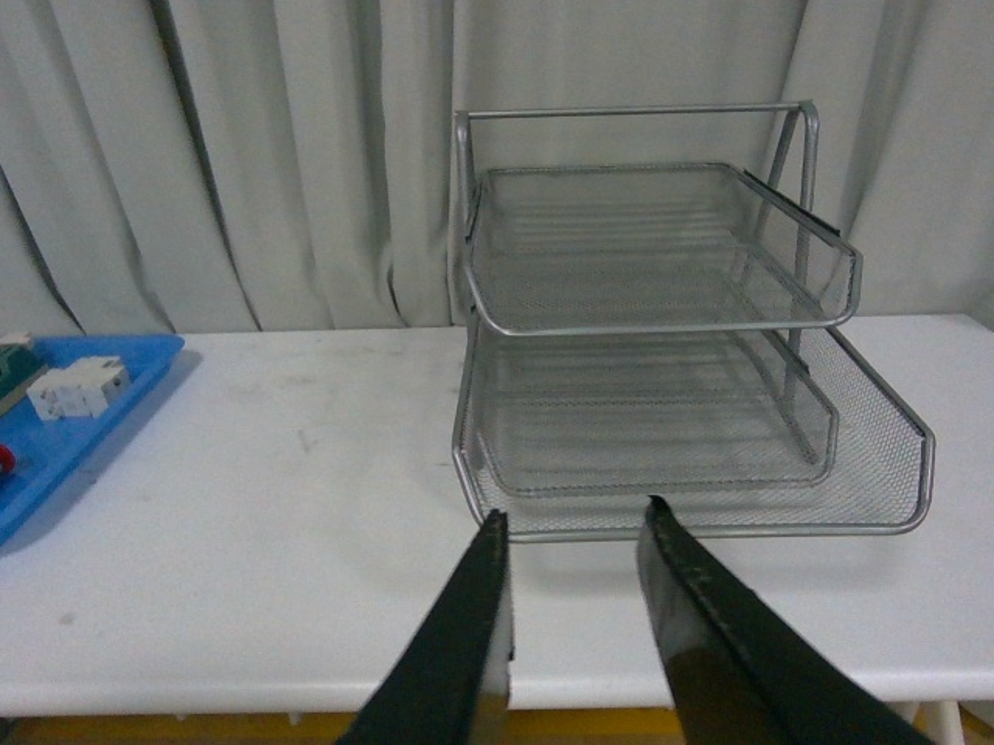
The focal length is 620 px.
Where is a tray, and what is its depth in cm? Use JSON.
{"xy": [761, 441], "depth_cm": 54.7}
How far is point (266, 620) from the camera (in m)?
0.41
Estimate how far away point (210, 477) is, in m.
0.53
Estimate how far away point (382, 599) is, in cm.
41.6
